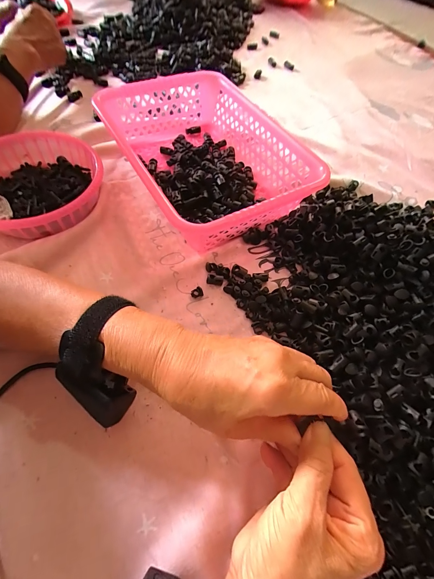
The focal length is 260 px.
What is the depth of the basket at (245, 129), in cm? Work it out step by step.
Opposite edges: (166, 77), (264, 225)
Physical size ≈ 25.6 cm
Apparent size = √((264 - 166)² + (225 - 77)²) = 178 px
Distance from the camera = focal length × physical size / apparent size = 260 × 25.6 / 178 = 37.4 cm
